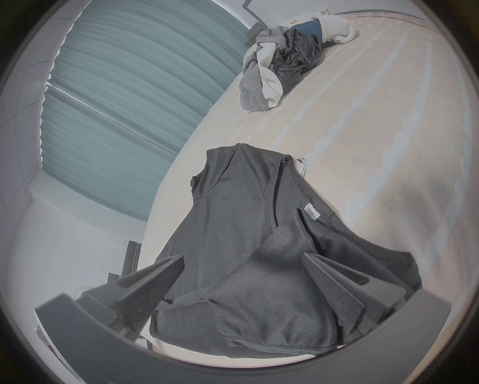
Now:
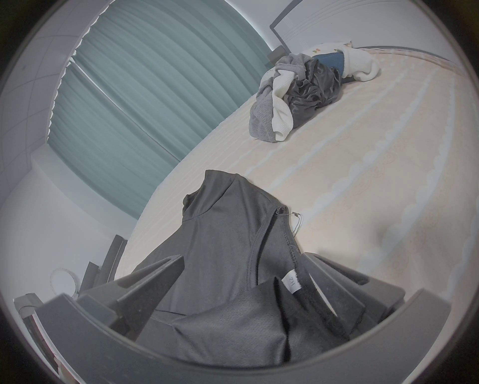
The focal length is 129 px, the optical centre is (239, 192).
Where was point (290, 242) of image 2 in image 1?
[300, 183]
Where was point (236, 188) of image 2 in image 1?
[240, 155]
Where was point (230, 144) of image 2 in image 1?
[225, 123]
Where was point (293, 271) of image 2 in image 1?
[309, 204]
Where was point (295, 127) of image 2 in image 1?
[285, 93]
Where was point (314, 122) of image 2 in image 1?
[302, 85]
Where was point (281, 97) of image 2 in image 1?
[267, 66]
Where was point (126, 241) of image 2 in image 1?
[140, 244]
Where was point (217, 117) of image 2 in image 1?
[207, 105]
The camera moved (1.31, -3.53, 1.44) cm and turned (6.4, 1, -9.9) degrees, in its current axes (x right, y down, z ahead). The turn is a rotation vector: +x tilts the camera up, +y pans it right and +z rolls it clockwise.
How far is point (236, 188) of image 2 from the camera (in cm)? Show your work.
Same point in image 1: (240, 155)
Lens distortion: small
Corrected for the turn = (240, 155) rotated by (-6.4, -1, 9.9) degrees = (243, 171)
Shift in y = 171 − 188 = -17 px
Pixels from centre = 171 − 192 = -21 px
Depth = (focal length × move down − pixels from centre × move ahead) / shift = (129 × (-3.53) − (-21) × 1.44) / (-17) = (-455.37 − (-30.24)) / (-17) = -425.13 / (-17) = 25.0 cm
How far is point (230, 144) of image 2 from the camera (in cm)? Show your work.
Same point in image 1: (225, 123)
Lens distortion: small
Corrected for the turn = (225, 123) rotated by (-6.4, -1, 9.9) degrees = (234, 139)
Shift in y = 139 − 144 = -5 px, too small to triangulate
Depth ≈ 45.6 cm
